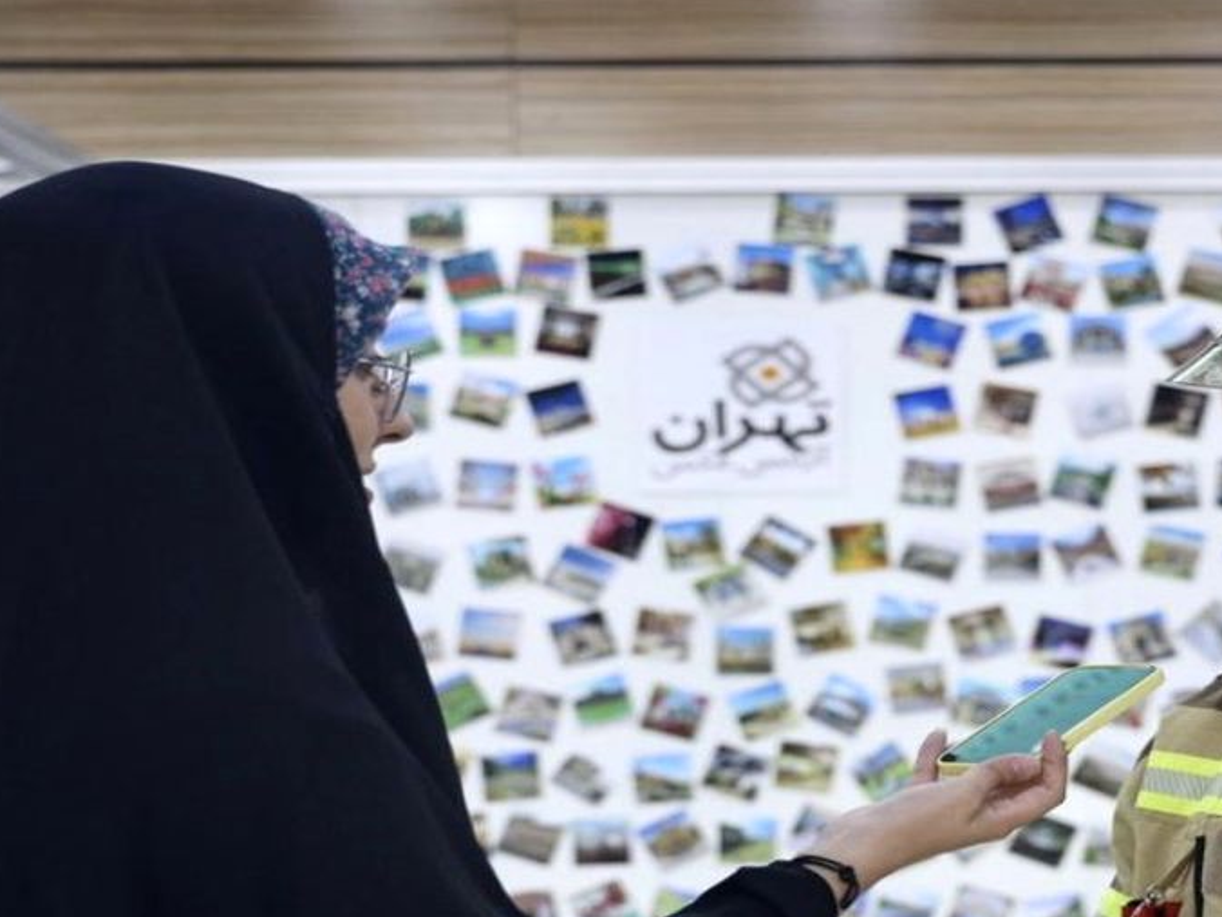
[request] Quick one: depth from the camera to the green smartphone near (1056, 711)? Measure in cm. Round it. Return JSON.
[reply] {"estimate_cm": 197}
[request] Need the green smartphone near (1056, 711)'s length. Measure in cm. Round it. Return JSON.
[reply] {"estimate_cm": 16}
